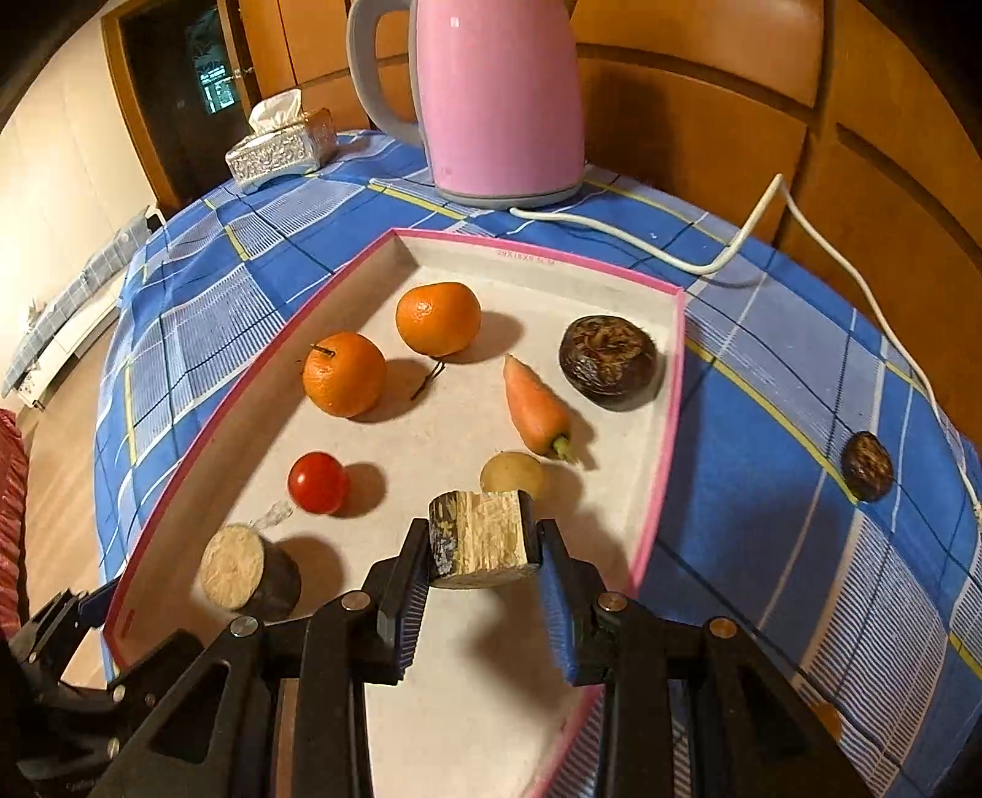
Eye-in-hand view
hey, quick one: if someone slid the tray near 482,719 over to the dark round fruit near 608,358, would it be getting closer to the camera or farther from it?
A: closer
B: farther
B
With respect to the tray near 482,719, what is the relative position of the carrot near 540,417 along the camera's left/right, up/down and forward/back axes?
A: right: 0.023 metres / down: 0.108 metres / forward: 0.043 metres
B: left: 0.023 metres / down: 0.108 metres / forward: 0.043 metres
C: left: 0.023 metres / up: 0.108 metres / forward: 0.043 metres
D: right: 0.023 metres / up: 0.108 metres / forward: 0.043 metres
D
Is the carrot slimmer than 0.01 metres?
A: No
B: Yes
A
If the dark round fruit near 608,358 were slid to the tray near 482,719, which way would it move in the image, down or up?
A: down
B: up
A
